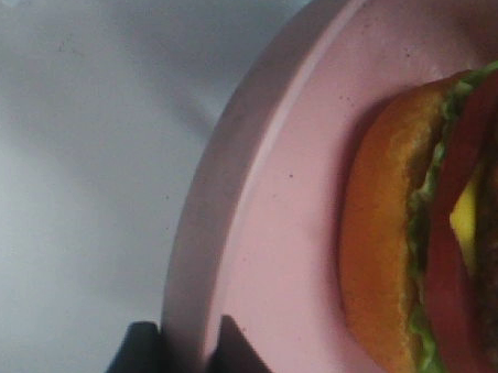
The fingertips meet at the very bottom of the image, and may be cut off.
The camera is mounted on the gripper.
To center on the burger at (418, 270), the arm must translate right.
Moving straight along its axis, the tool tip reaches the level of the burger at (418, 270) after 2.8 cm.
